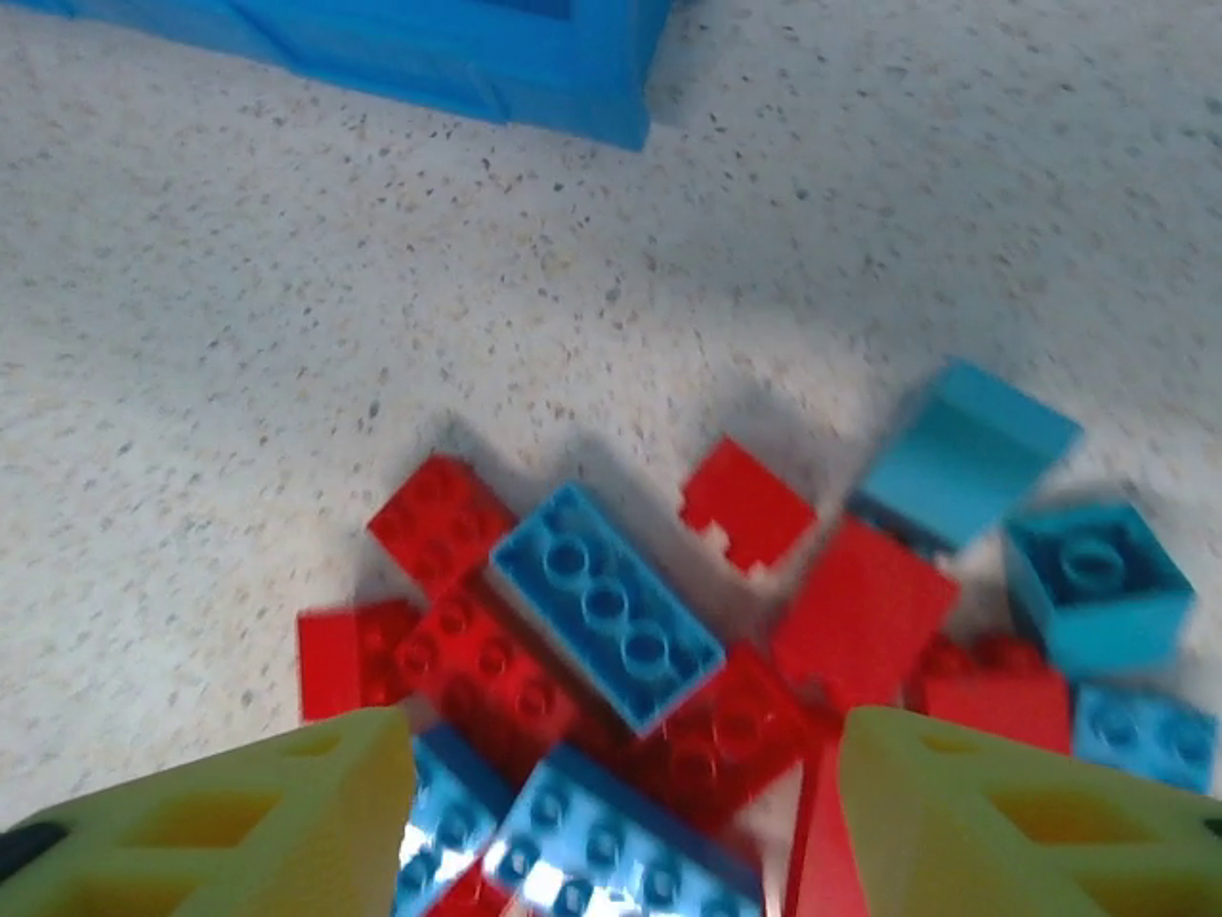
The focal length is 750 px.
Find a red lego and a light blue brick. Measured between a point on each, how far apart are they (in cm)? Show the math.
Red lego: pixel (443, 520), depth ≈ 21.6 cm
Light blue brick: pixel (587, 587), depth ≈ 20.7 cm
Difference across the image ≈ 4.5 cm
Depth difference = 21.6 - 20.7 = 0.9 cm
Straight-line distance = √(difference across the image² + depth difference²) = √(4.5² + 0.9²) = 4.6 cm
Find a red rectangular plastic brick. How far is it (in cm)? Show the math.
Position in the image: (732, 495)
Edges: (696, 470), (789, 550)
Apparent span = √((789 - 696)² + (550 - 470)²) = 123 px
Actual span ≈ 3.1 cm
Distance from the camera = focal length · actual span / apparent span = 750 · 3.1 / 123 = 18.9 cm
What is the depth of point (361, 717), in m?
0.086
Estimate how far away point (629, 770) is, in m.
0.202
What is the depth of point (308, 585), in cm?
24.4
